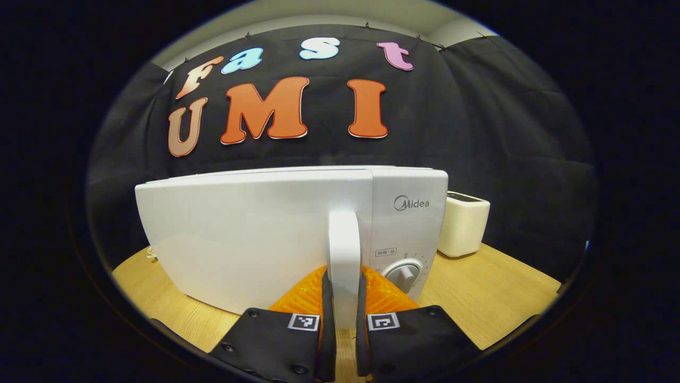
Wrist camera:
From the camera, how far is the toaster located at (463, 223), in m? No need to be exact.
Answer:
0.31 m
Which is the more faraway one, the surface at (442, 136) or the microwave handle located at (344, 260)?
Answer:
the surface at (442, 136)
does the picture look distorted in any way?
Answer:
yes, it has a round fisheye view with strong curving and black corners.
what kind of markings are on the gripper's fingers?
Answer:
black and white square tags
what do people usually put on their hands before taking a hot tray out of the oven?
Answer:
oven mitts
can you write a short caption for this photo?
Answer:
a robot gripper reaches for the handle of a white microwave on a wooden table.
